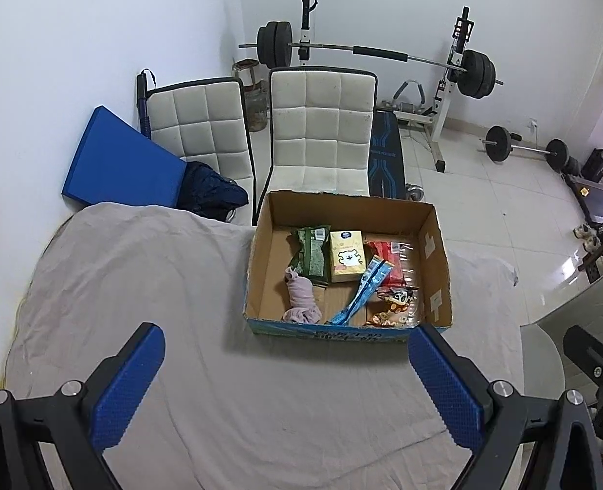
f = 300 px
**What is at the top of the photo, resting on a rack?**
A barbell with black weights

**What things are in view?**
A cardboard box of packets and a rolled cloth sits on a cloth-covered table, with two chairs, barbells and a blue board behind it, and gripper jaws in front.

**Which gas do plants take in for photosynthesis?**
Carbon dioxide

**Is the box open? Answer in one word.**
Yes

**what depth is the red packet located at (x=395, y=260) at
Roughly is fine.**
563 mm

